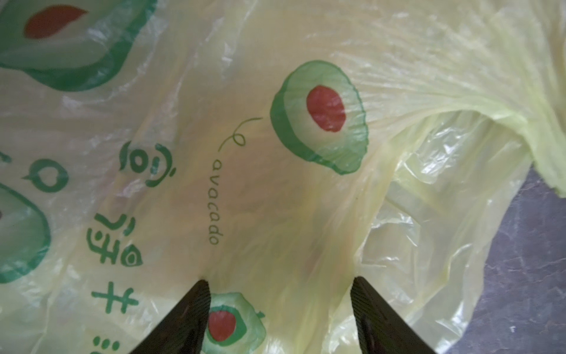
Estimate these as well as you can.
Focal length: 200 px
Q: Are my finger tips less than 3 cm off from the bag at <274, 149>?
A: no
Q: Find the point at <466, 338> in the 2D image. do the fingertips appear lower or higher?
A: higher
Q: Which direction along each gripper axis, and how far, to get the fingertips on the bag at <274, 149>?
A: left by 0.3 cm, then up by 6.2 cm, then forward by 1.1 cm
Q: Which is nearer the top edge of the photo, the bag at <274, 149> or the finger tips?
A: the bag at <274, 149>
